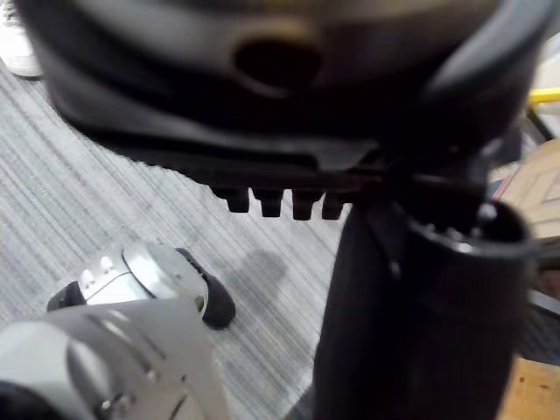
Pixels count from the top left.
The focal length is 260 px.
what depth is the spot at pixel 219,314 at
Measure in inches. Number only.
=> 19.0
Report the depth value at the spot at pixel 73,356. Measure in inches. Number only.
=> 3.7
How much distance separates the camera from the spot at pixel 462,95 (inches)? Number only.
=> 1.5
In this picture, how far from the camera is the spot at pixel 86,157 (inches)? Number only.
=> 19.8
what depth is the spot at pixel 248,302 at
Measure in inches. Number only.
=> 21.5
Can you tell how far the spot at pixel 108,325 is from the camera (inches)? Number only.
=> 4.7
